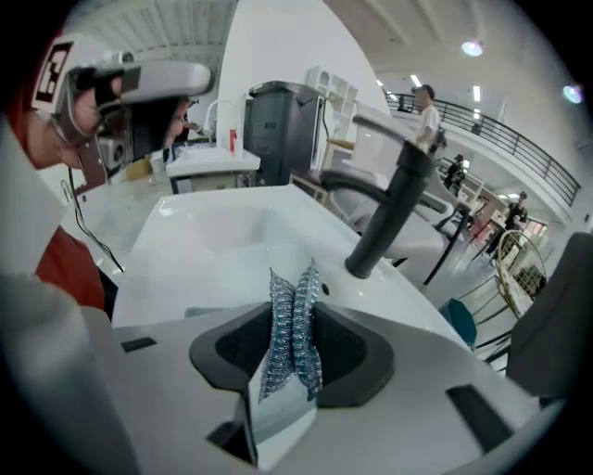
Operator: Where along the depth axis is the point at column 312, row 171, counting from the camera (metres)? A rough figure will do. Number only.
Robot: 1.02
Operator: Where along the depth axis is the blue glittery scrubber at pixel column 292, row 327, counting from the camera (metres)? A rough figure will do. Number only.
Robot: 0.09
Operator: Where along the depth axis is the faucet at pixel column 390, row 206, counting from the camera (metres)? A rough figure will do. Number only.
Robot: 0.14
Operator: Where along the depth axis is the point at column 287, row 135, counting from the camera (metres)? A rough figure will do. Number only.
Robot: 0.91
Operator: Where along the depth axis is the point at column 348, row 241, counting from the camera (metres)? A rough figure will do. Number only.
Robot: 0.25
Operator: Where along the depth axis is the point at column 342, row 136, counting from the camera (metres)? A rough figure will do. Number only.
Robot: 2.35
